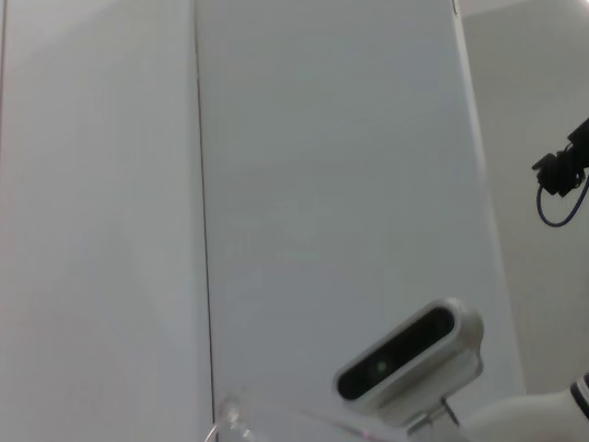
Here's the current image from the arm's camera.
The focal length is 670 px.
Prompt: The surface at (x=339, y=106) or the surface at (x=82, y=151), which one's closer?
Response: surface at (x=82, y=151)

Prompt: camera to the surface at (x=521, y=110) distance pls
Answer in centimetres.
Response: 188.6

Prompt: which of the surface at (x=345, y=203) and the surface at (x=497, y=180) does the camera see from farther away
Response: surface at (x=497, y=180)

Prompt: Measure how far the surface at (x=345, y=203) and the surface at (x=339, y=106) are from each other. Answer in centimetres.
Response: 14.0

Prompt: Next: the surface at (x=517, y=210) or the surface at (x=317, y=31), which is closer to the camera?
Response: surface at (x=317, y=31)

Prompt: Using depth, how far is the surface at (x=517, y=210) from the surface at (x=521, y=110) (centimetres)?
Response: 28.9

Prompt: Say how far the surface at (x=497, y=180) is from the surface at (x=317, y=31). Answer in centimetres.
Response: 105.7

